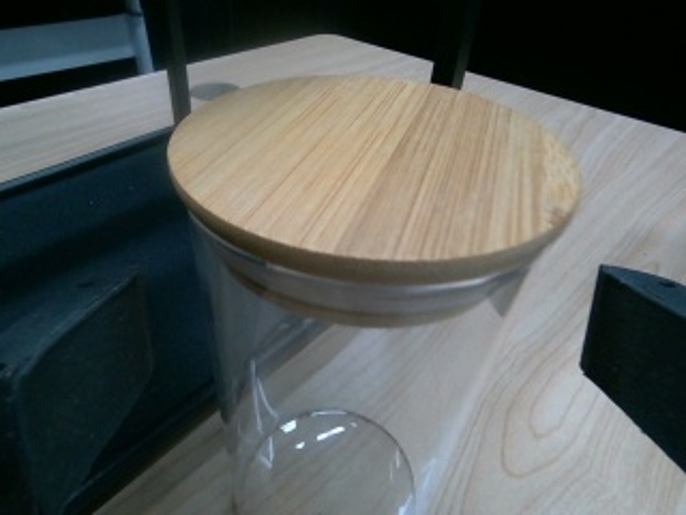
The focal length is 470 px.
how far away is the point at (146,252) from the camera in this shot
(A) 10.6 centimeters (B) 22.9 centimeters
(B)
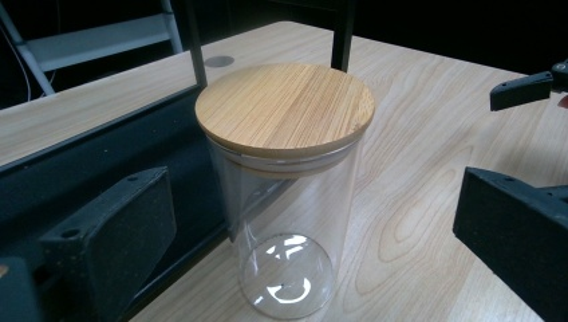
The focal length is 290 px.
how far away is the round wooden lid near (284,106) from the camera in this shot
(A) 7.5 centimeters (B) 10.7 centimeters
(B)
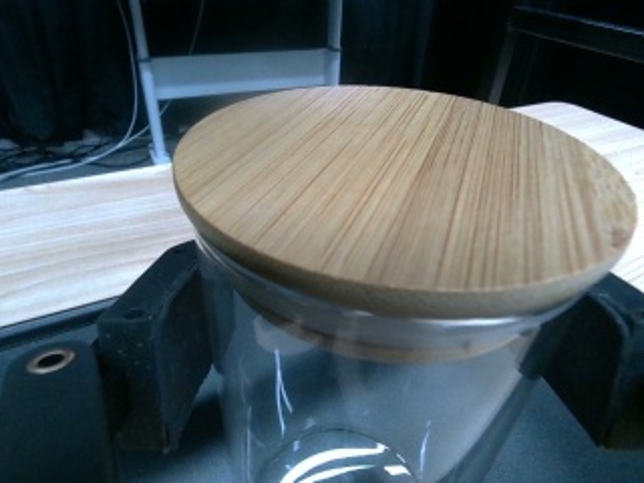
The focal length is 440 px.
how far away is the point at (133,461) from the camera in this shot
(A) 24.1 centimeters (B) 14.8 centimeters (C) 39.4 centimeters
(B)
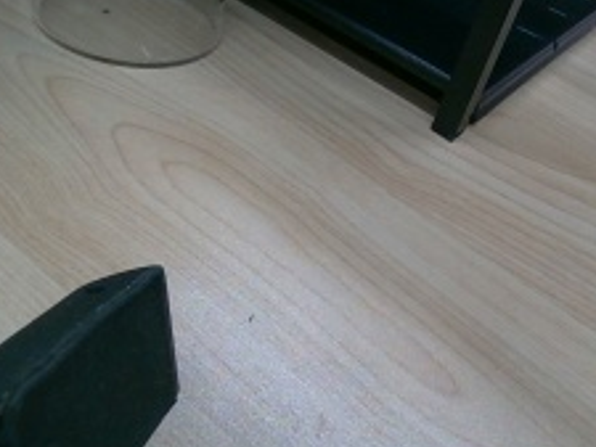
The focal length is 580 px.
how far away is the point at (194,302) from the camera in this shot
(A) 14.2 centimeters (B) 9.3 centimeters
(A)
